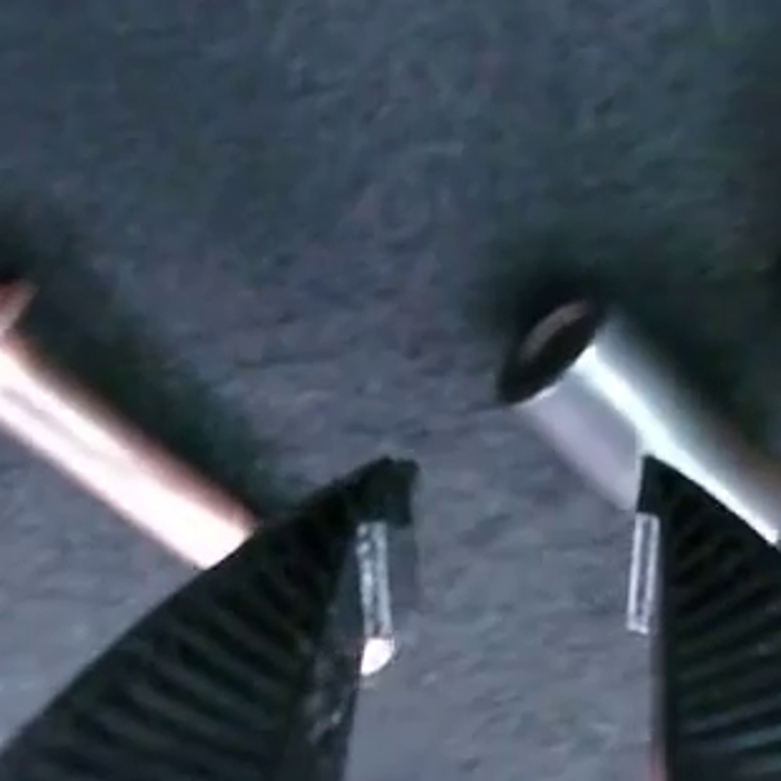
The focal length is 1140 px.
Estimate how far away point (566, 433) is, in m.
0.162
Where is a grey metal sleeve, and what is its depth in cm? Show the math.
Pixel: (583, 377)
Endpoints: (601, 489), (694, 391)
Size in pixels = √((694 − 601)² + (489 − 391)²) = 135 px
Real size ≈ 2.0 cm
Depth = focal length × real size / size in pixels = 1140 × 2.0 / 135 = 16.9 cm
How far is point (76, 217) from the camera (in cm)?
14.7
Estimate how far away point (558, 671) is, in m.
0.187
